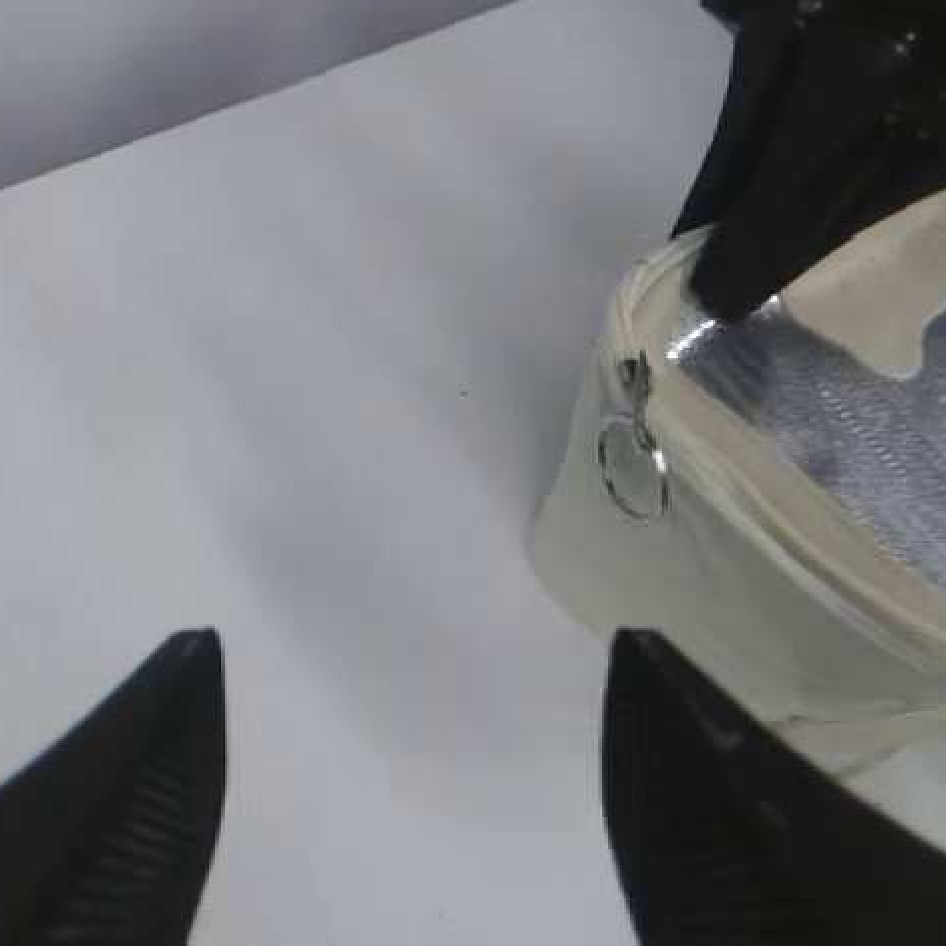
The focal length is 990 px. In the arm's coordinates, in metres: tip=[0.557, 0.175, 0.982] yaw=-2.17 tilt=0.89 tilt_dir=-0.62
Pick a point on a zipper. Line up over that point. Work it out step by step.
Zipper: pixel (631, 463)
Where the gripper would land: (381, 881)
Gap right in the image ≈ 0.059 m
Gap up in the image ≈ 0.089 m
Image right, in the arm's axes = (cos(yaw), sin(yaw)) = (cos(-2.17), sin(-2.17)) = (-0.564, -0.826)
Image up, in the arm's axes = (-sin(yaw), cos(yaw)) = (0.826, -0.564)
Move = gap right × image right + gap up × image up = 0.059 × (-0.564, -0.826) + 0.089 × (0.826, -0.564) = (0.040, -0.099) m
New position = tip + move = (0.557, 0.175) + (0.040, -0.099) = (0.597, 0.076) m
Length of the move = √(0.040² + (-0.099)²) = 0.107 m
Already lined up (within 0.02 m)? 0.107 ≥ 0.02, so no
